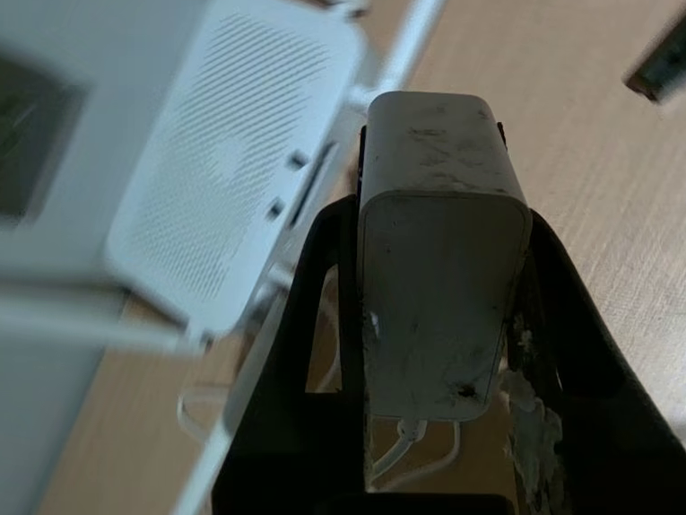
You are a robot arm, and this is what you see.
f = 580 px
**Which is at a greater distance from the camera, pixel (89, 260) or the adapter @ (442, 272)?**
Pixel (89, 260)

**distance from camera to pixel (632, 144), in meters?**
0.29 meters

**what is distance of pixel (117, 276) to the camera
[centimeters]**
41 centimeters

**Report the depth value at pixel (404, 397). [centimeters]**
12 centimeters

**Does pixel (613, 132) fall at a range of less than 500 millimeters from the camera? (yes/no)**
Yes

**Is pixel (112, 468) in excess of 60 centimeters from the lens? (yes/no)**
No

